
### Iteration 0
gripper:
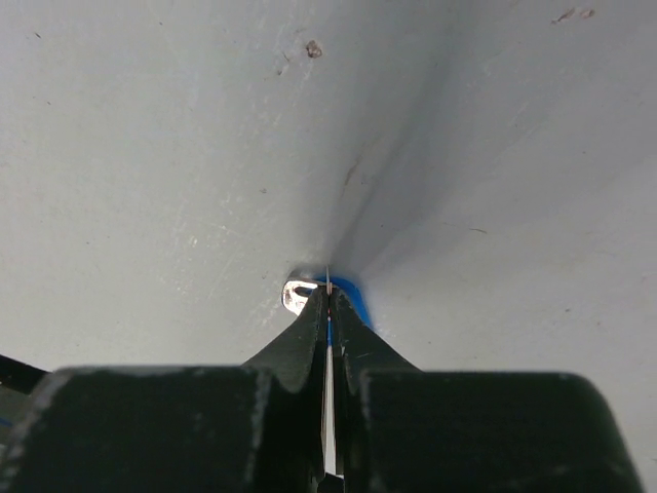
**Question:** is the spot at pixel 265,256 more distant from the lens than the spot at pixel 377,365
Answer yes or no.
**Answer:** Yes.

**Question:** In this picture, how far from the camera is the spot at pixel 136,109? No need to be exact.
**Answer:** 0.12 m.

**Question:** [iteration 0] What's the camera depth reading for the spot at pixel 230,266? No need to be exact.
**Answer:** 0.16 m.

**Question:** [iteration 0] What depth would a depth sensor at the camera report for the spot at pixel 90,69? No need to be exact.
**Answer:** 0.11 m.


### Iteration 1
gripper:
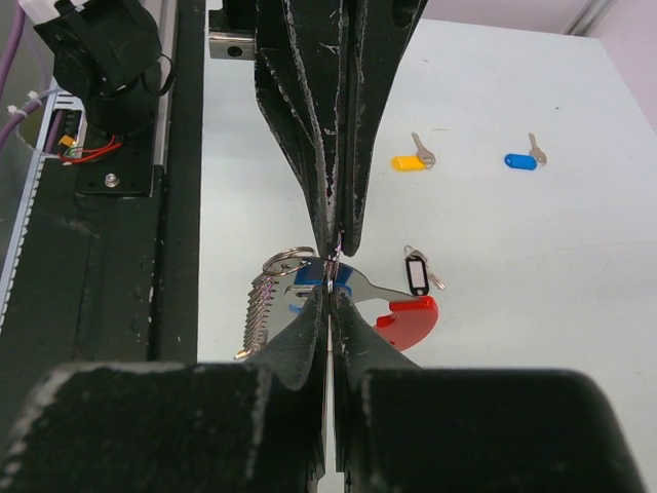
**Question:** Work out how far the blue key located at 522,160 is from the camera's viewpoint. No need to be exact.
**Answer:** 0.54 m.


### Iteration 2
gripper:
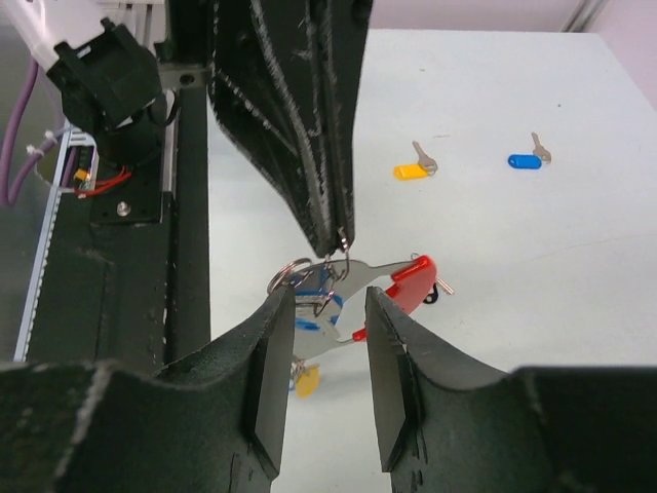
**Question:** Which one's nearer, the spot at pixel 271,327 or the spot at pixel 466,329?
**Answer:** The spot at pixel 271,327.

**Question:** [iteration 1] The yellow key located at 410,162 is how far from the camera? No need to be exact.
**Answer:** 0.51 m.


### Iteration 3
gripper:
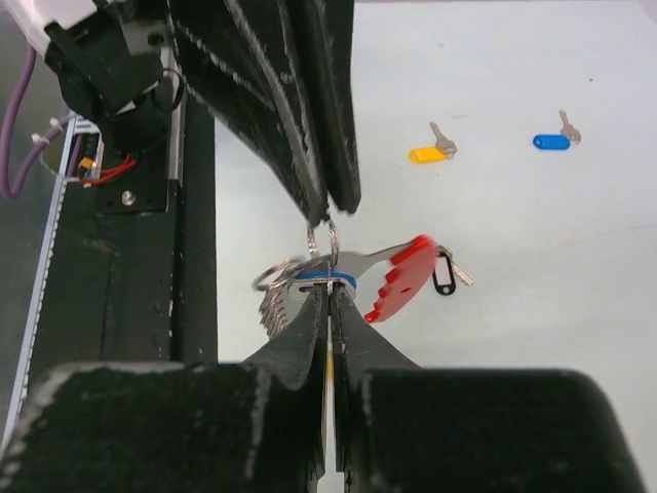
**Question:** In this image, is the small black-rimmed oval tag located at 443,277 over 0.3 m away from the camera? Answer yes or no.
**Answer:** Yes.

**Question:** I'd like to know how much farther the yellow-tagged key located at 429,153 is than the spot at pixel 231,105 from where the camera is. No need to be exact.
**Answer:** 0.34 m.

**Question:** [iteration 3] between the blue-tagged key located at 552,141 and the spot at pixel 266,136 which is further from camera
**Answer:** The blue-tagged key located at 552,141.


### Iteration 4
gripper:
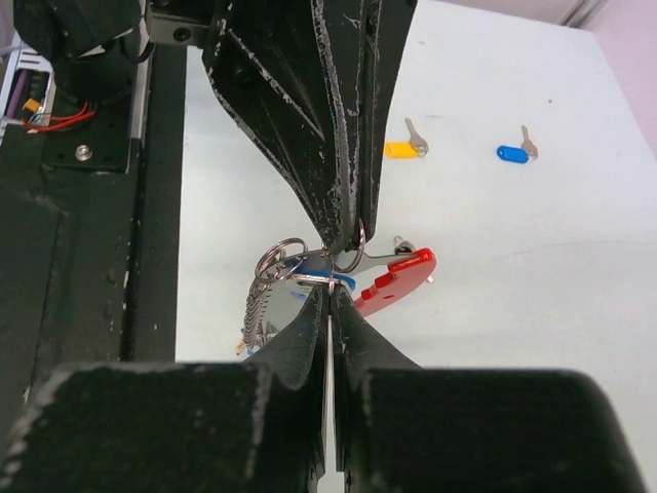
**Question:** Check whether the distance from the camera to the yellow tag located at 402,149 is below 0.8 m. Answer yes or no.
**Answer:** Yes.

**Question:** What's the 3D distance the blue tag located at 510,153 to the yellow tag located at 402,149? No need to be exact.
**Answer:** 0.16 m.

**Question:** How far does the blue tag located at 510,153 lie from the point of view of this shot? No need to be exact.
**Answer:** 0.53 m.

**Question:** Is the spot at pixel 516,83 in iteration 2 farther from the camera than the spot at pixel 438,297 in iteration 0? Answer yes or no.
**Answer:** Yes.

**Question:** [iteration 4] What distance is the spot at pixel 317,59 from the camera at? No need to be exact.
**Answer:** 0.12 m.

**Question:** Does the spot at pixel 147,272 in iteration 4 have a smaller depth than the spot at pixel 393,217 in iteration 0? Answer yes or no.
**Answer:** No.

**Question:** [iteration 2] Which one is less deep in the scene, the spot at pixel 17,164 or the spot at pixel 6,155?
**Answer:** The spot at pixel 6,155.

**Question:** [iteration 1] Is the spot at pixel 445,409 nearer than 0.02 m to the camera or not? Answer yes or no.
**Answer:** No.

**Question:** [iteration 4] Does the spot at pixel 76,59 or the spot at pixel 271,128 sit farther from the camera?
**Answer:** The spot at pixel 76,59.

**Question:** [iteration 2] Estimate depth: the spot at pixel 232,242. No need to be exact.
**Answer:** 0.44 m.

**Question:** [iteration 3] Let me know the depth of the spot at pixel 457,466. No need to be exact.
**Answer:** 0.03 m.

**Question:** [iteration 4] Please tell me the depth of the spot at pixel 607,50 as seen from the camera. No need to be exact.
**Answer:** 0.70 m.

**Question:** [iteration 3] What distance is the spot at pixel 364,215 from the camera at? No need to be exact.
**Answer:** 0.44 m.

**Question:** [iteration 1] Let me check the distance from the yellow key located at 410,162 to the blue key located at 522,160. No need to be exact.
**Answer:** 0.16 m.

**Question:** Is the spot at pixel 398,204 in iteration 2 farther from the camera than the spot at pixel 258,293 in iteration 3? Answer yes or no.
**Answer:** Yes.

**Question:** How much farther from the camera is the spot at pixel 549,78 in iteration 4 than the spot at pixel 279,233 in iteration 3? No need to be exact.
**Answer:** 0.21 m.

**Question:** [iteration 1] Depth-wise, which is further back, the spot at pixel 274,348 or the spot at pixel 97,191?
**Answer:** The spot at pixel 97,191.

